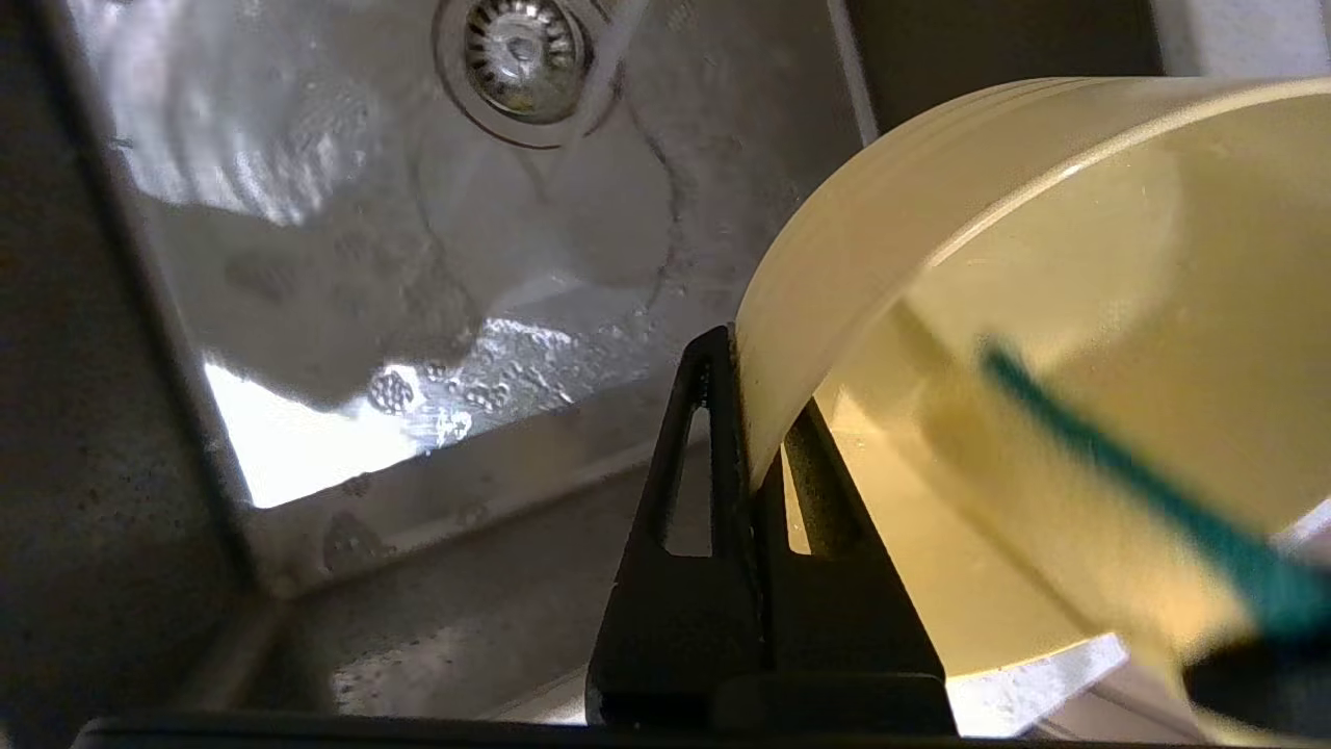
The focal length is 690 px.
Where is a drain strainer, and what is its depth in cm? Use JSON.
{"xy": [520, 46], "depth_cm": 43.6}
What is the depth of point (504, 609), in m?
0.306
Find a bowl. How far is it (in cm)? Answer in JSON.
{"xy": [1026, 514], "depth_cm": 16.7}
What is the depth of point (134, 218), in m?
0.360
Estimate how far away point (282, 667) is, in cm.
30.6
